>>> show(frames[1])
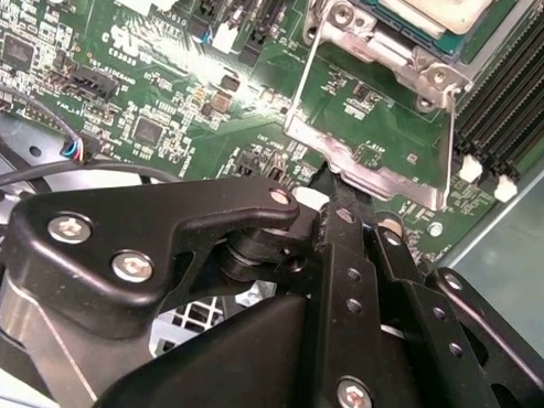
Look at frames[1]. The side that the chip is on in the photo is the left.
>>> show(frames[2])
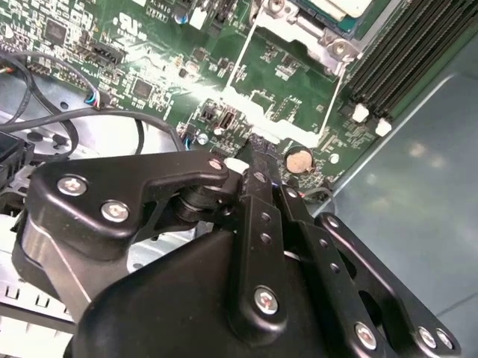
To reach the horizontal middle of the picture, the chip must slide right.
